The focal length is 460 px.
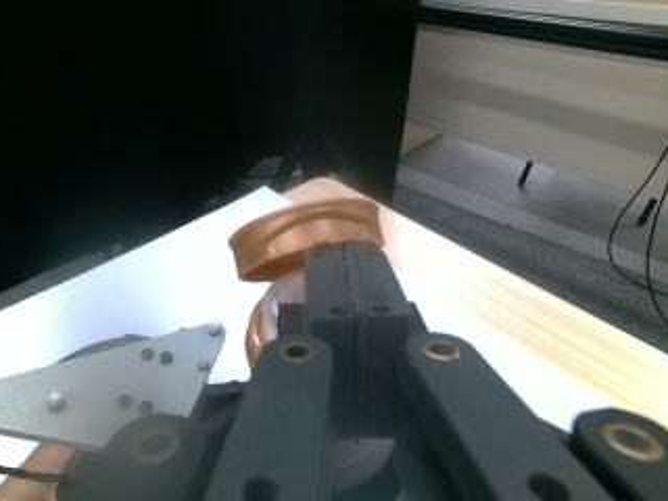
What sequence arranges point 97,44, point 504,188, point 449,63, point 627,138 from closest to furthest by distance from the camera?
point 97,44, point 627,138, point 449,63, point 504,188

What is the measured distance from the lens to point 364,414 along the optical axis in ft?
0.280

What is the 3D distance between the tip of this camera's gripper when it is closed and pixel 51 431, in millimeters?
99

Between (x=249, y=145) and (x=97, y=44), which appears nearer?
(x=97, y=44)

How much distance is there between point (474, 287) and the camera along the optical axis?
1.578ft

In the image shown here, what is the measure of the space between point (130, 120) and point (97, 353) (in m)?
0.894

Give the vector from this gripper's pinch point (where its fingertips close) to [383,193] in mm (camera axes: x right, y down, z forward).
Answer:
(163, -202, 1448)

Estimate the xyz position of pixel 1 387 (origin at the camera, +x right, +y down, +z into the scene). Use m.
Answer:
(-0.104, 0.043, 0.134)

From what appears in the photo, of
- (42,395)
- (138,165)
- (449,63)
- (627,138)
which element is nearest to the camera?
(42,395)

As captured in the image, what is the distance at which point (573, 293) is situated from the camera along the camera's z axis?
140.3 centimetres

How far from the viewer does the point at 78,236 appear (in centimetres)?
96.9

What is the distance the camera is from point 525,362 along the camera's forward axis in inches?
15.15

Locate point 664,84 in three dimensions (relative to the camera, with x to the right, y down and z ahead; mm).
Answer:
(788, -398, 1142)

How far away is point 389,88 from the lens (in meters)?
1.324

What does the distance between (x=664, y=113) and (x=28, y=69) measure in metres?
1.416

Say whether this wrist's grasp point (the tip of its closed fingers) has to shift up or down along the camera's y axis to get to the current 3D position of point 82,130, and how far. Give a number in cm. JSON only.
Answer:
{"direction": "up", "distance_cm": 24.7}

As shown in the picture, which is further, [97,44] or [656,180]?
[656,180]

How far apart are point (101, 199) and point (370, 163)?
80.7cm

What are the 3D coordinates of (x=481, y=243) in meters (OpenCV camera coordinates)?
(0.502, -0.026, 1.601)

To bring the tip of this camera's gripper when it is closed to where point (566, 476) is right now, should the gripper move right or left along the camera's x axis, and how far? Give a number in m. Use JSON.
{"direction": "right", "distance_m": 0.024}

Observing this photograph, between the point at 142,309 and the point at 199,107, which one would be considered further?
the point at 199,107

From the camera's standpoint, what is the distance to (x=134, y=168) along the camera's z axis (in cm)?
97.6

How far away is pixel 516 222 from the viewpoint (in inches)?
65.47

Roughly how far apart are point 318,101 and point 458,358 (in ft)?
3.941

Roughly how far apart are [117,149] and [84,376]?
91.0 centimetres

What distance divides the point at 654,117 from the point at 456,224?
658mm

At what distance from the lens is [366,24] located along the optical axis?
116.2cm
